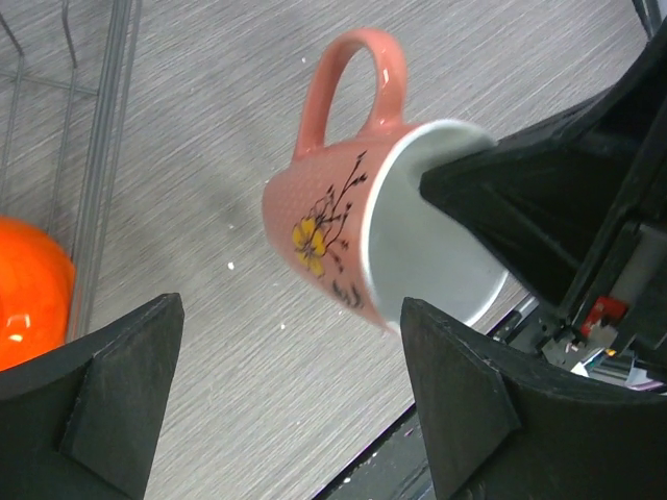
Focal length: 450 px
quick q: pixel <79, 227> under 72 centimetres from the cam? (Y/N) Y
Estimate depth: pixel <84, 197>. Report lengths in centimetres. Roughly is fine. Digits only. 29
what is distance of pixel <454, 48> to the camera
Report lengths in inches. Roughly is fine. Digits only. 16
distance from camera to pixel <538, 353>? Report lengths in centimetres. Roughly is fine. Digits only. 44
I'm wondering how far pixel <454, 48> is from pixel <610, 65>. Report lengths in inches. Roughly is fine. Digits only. 8
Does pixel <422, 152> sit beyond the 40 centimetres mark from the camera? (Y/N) N
